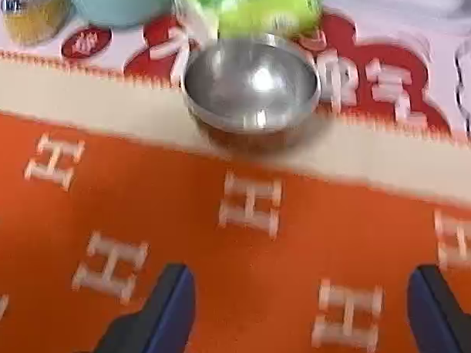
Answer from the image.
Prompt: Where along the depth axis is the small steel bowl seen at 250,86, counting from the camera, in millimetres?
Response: Approximately 395 mm.

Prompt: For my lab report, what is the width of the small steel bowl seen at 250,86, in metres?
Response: I'd estimate 0.109 m.

